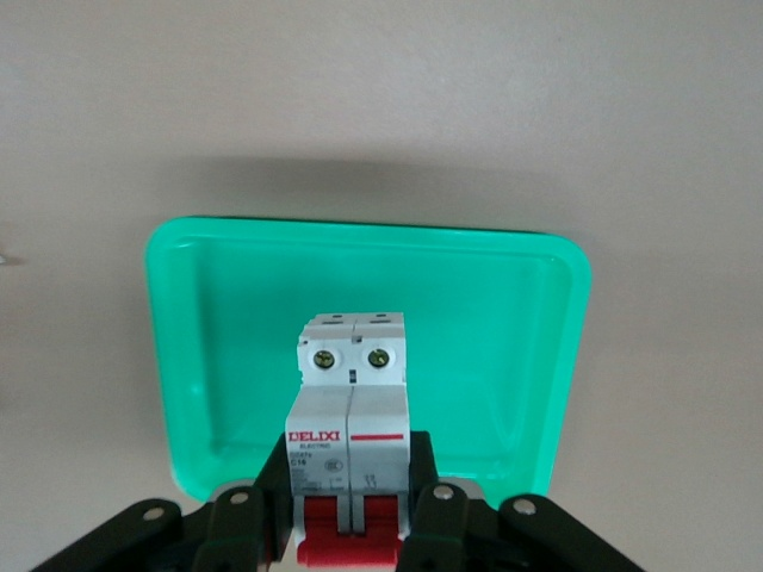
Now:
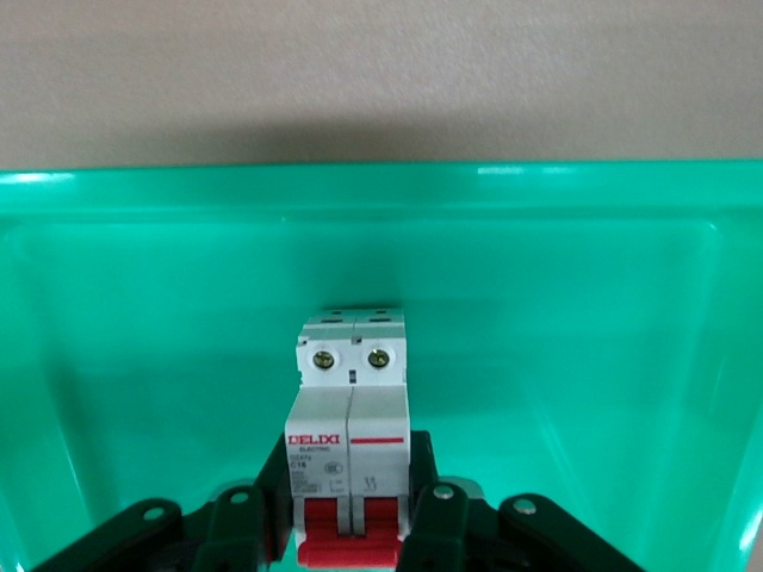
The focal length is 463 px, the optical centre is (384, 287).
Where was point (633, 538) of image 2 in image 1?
[515, 429]
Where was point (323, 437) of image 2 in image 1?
moved
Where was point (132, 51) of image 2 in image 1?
[277, 162]
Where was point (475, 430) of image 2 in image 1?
[429, 360]
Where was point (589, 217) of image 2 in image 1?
[486, 251]
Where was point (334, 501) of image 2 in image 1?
moved
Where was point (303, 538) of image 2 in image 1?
moved
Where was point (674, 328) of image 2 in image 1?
[530, 309]
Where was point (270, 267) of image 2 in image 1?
[329, 266]
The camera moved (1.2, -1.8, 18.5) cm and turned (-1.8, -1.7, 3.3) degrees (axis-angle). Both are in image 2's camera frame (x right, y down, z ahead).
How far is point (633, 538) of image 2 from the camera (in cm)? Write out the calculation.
In image 1: (515, 429)
Lens distortion: small
Corrected for the turn = (515, 429) rotated by (1.8, 1.7, -3.3) degrees = (536, 406)
Shift in y = 406 - 538 = -132 px
Pixels from centre = 406 - 287 = 119 px
Depth = (focal length × move down - pixels from centre × move ahead) / shift = (463 × (-1.8) - 119 × 18.5) / (-132) = (-833.4 - 2201.5) / (-132) = -3034.9 / (-132) = 23.0 cm
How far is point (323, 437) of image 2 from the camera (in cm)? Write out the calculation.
In image 1: it moved, so can't triangulate
Depth by eye ≈ 13.9 cm
